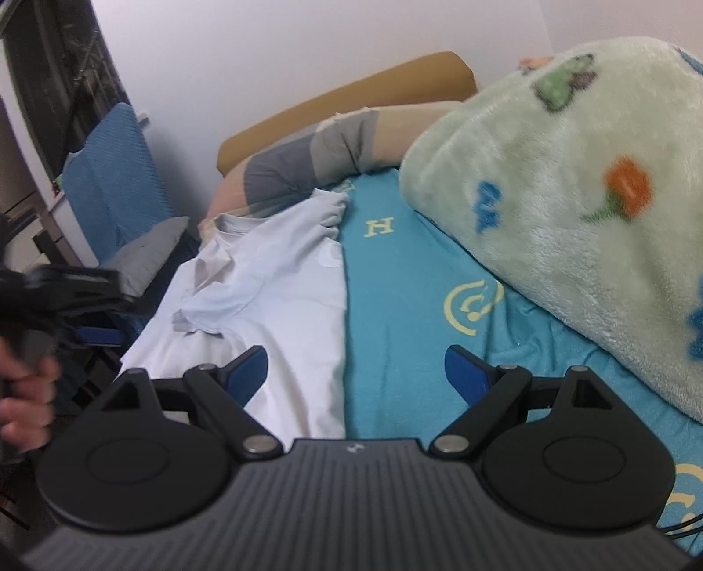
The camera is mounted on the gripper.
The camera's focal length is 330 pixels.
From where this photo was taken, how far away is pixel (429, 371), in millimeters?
248
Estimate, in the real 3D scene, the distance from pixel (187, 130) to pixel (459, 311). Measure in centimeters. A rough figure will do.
128
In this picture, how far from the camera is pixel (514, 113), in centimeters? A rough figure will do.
26
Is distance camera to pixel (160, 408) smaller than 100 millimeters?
yes
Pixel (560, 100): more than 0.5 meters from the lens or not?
no
